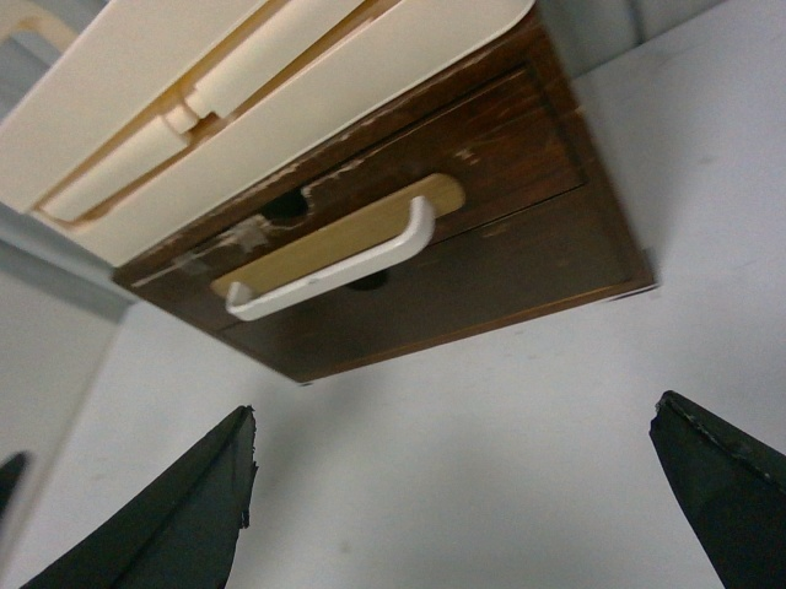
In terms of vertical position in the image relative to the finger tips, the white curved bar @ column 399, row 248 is further up.
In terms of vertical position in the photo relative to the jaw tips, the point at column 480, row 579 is further down.
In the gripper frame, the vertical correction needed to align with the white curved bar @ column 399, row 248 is 4.2 cm down.
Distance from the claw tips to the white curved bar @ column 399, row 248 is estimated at 18.0 cm.
